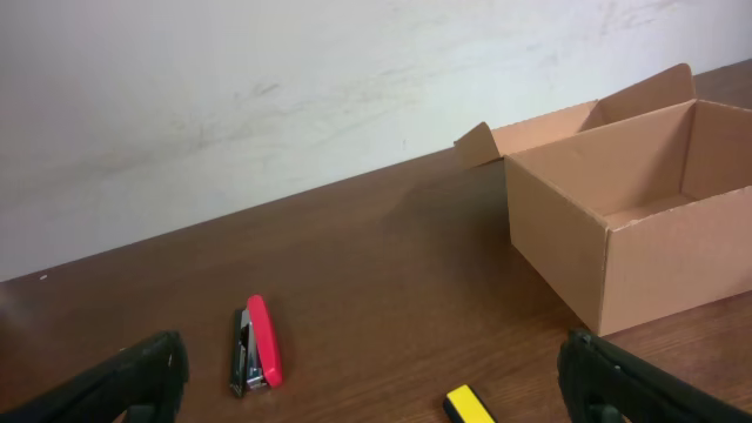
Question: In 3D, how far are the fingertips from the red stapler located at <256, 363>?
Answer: 25.6 centimeters

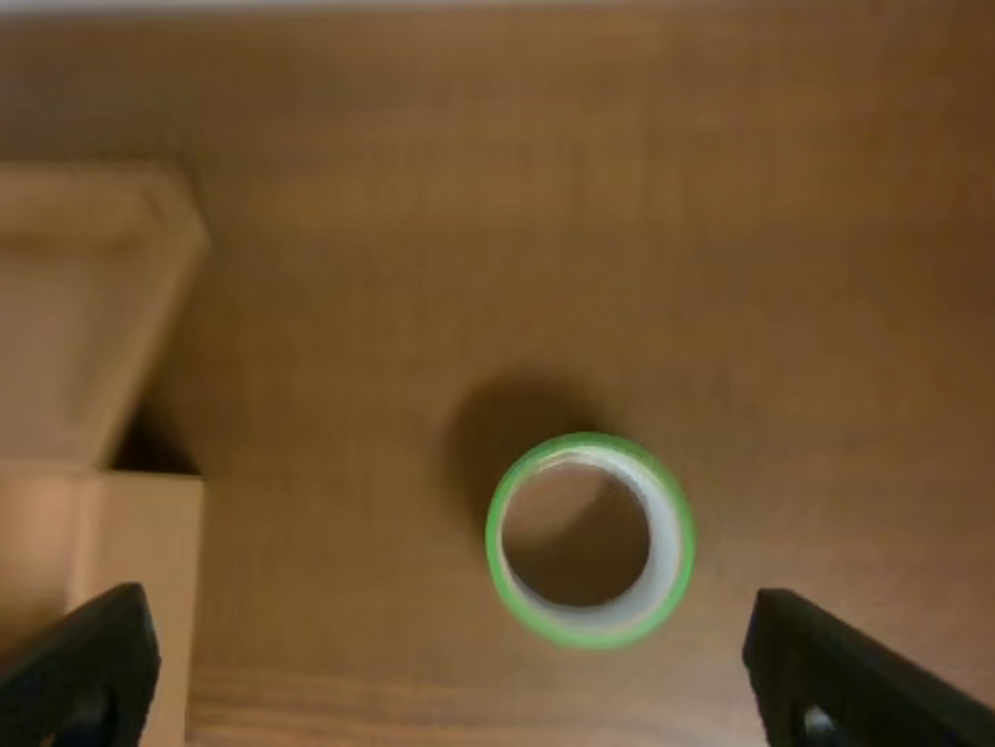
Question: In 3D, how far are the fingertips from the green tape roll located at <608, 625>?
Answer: 23.6 centimeters

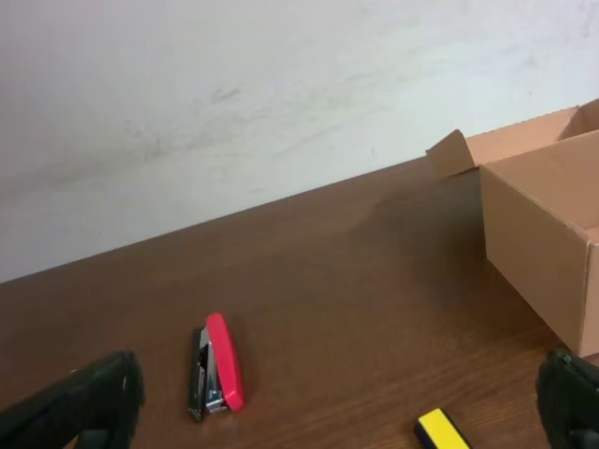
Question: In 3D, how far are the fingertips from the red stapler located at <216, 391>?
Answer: 25.4 centimeters

